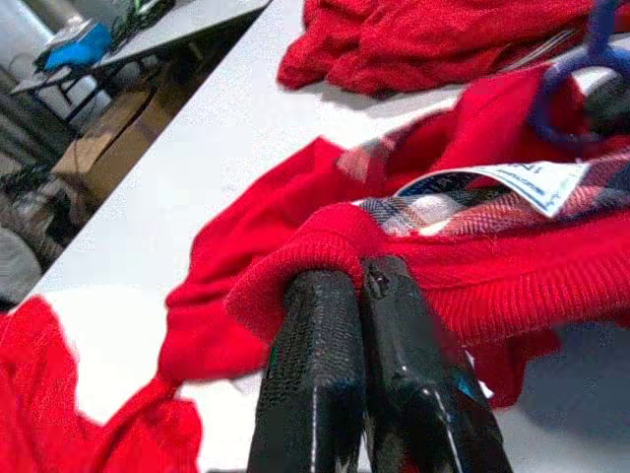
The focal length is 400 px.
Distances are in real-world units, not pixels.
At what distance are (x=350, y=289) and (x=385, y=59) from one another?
0.397 meters

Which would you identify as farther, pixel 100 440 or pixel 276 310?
pixel 100 440

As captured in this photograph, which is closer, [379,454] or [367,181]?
[379,454]

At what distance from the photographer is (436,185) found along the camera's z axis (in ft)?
0.438

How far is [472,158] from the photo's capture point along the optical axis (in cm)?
15.7

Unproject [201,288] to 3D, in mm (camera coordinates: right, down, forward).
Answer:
(-101, 44, 350)

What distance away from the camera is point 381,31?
416mm

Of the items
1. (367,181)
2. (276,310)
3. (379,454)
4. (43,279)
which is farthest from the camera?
(43,279)

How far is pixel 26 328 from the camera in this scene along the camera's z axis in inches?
18.92

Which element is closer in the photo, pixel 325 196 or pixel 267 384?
pixel 267 384

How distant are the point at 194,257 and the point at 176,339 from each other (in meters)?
0.107

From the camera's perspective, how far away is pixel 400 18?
0.422 meters

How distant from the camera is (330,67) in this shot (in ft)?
1.605

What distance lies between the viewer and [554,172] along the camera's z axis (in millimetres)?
114

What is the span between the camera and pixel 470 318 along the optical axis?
3.80 inches

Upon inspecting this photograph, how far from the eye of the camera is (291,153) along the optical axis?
1.532 ft

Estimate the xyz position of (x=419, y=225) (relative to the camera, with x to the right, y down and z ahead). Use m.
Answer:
(0.030, -0.004, 0.119)

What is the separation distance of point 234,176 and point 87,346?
0.812 feet

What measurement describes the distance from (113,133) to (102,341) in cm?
99.6

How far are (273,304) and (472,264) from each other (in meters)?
0.054

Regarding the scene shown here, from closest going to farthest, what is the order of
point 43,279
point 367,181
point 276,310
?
point 276,310
point 367,181
point 43,279

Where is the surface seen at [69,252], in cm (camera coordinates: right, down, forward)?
(-37.4, 2.2, 60.2)

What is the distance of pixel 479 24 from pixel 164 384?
0.420 metres
